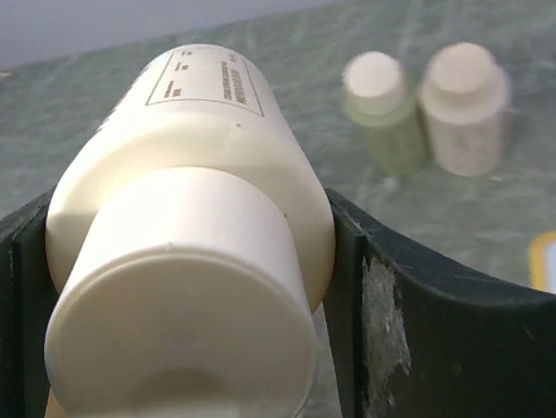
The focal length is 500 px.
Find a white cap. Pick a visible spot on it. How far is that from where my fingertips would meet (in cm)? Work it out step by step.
Where the fingertips would meet: at (208, 193), depth ~ 14.9 cm
White cap: at (181, 339), depth ~ 8.1 cm
Forward = object depth - fingertip depth = 8.1 - 14.9 = -6.8 cm
Right of the fingertips ~ -0.3 cm
Down from the fingertips ~ 1.6 cm
Total distance = sqrt(forward**2 + right**2 + down**2) = sqrt((-6.8)**2 + (-0.3)**2 + 1.6**2) = 7.0 cm
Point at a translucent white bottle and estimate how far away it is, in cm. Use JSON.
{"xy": [190, 228], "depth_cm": 8.2}
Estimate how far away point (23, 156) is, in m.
0.848
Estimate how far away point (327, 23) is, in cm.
67.8
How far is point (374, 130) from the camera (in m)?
0.456
